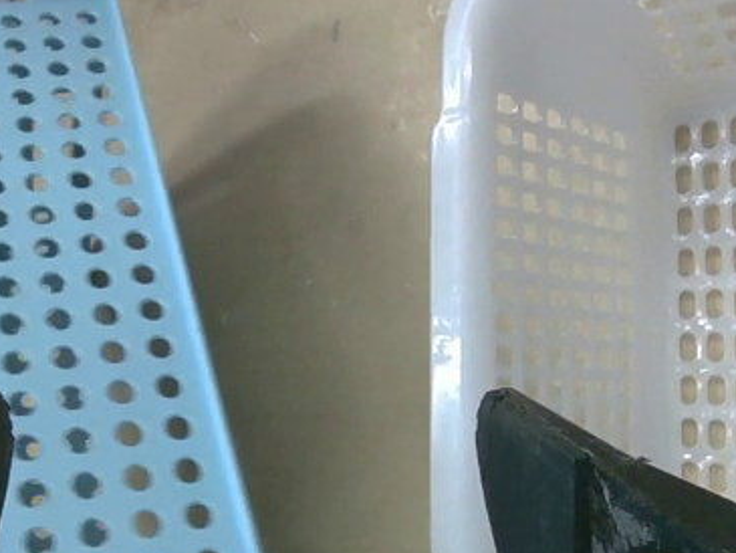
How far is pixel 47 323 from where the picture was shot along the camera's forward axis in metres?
0.279

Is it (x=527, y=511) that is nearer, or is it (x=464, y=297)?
(x=527, y=511)

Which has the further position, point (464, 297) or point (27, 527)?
point (464, 297)

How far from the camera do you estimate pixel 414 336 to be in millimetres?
407

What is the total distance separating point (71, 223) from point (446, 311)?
0.440ft

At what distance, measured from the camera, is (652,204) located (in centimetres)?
35.6

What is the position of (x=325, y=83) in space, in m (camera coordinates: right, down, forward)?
(-0.023, -0.097, 0.447)

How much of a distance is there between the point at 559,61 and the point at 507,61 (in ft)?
0.081

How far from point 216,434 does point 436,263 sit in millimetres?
89

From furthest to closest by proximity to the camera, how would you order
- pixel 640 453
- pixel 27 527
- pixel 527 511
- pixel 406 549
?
pixel 406 549
pixel 640 453
pixel 27 527
pixel 527 511

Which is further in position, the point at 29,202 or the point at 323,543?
the point at 323,543

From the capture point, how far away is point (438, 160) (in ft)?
0.949

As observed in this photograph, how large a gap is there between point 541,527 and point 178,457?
6.51 inches

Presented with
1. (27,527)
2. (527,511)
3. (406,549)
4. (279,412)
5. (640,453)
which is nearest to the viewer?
(527,511)

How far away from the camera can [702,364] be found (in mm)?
342

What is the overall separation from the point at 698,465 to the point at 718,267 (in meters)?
0.074

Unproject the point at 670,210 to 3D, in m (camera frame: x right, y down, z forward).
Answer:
(0.114, -0.025, 0.356)

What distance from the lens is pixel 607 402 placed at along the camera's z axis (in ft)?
1.076

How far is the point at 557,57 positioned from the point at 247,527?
0.185m

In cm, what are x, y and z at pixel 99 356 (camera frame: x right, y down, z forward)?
(-8.9, 2.6, 28.0)

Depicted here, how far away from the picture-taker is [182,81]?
50.1cm

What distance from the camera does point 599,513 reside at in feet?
0.337

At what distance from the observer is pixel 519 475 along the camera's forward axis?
5.19 inches
